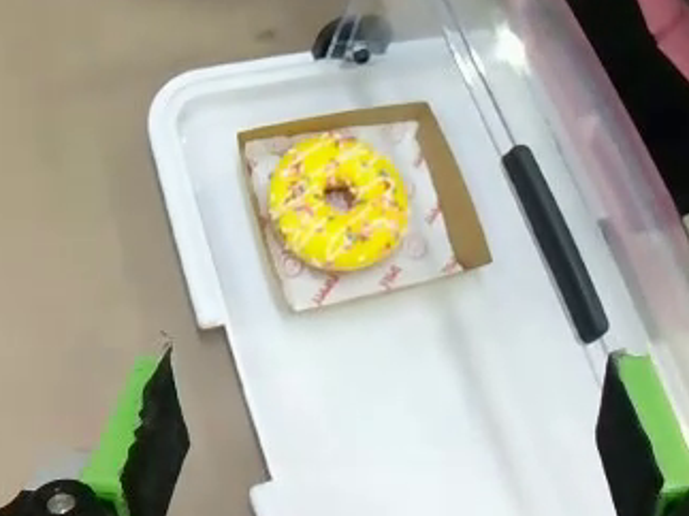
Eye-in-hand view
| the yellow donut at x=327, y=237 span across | 90 mm |
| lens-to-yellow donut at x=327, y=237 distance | 483 mm |
